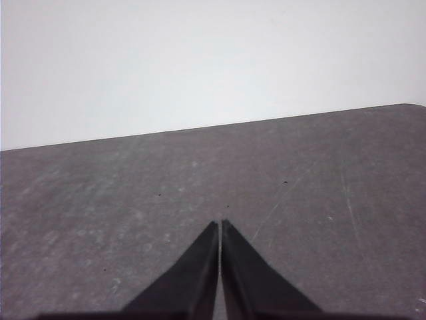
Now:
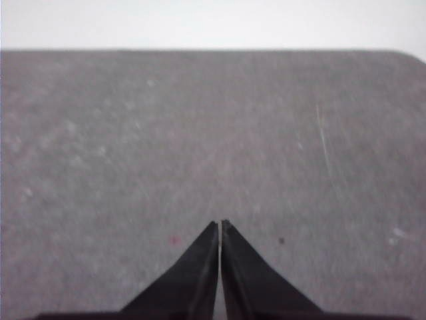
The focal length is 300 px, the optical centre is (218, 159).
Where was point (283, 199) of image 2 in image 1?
[322, 273]
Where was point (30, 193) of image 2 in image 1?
[119, 282]
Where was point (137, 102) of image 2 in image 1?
[187, 186]
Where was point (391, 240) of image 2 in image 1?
[416, 306]
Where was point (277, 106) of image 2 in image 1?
[306, 178]
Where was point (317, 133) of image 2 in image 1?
[344, 204]
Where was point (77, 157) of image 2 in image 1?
[149, 245]
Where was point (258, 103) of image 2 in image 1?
[289, 177]
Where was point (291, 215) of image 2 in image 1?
[330, 289]
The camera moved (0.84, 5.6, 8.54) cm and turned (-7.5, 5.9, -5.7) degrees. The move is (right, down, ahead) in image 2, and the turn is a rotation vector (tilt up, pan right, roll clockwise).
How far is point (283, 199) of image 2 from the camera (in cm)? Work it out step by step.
Same point in image 1: (322, 273)
Lens distortion: small
With the camera's turn undone = (322, 273) rotated by (7.5, -5.9, 5.7) degrees = (276, 235)
Shift in y = 235 − 199 = 36 px
Pixels from centre = 235 − 159 = 76 px
Depth = (focal length × move down − pixels from centre × move ahead) ÷ shift = (300 × 5.6 − 76 × 8.54) ÷ 36 = (1680 − 649.04) ÷ 36 = 1030.96 ÷ 36 = 28.6 cm
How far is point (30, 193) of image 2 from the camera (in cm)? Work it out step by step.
Same point in image 1: (119, 282)
Lens distortion: small
With the camera's turn undone = (119, 282) rotated by (7.5, -5.9, 5.7) degrees = (78, 231)
Shift in x = 78 − 30 = 48 px
Pixels from centre = 78 − 218 = -140 px
Depth = (focal length × move right − pixels from centre × move ahead) ÷ shift = (300 × 0.84 − (-140) × 8.54) ÷ 48 = (252 − (-1195.6)) ÷ 48 = 1447.6 ÷ 48 = 30.2 cm
